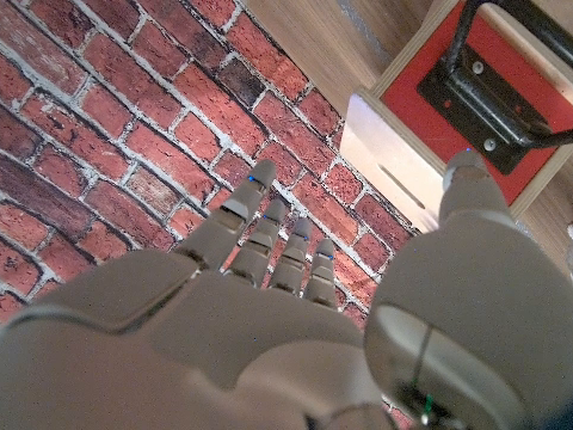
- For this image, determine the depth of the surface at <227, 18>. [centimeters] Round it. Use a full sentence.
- Seen from the camera, the surface at <227, 18> lies at a depth of 54 centimeters.
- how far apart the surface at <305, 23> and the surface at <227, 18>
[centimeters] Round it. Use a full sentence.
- As the crow flies, the surface at <305, 23> to the surface at <227, 18> is 21 centimeters.
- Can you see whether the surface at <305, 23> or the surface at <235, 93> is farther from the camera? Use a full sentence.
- Given the surface at <305, 23> and the surface at <235, 93>, the farther one from the lens is the surface at <235, 93>.
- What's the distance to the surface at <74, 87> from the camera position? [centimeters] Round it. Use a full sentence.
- In this image, the depth of the surface at <74, 87> is roughly 55 centimeters.
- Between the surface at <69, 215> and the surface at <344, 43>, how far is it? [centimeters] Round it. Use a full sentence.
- The distance from the surface at <344, 43> to the surface at <69, 215> is 60 centimeters.
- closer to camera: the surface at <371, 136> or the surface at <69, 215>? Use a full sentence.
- When the surface at <371, 136> and the surface at <69, 215> are compared by distance to the camera, the closer is the surface at <371, 136>.
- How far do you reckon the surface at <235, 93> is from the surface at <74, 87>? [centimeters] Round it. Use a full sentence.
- The surface at <235, 93> and the surface at <74, 87> sit about 29 centimeters from each other.
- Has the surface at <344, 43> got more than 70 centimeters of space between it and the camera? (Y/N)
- N
